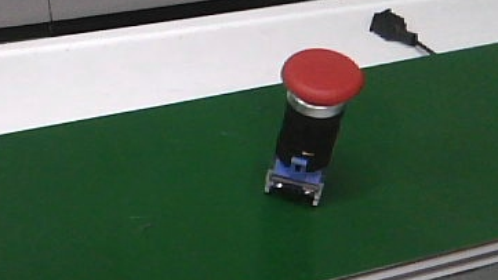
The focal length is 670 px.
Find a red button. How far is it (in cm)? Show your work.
Pixel: (323, 77)
Opposite edges: (282, 77), (363, 77)
Size in the image = 363 - 282 = 81 px
Actual size: about 3.6 cm
Depth = focal length * actual size / size in the image = 670 * 3.6 / 81 = 29.8 cm
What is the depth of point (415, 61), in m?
0.44
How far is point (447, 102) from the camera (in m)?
0.42
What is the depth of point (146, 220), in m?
0.35
